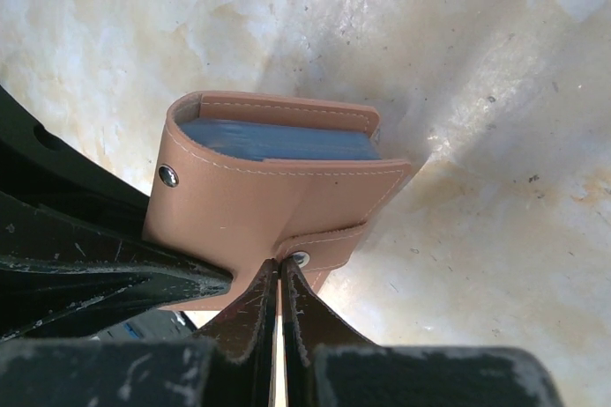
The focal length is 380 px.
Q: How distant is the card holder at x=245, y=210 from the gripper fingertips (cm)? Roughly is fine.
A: 4 cm
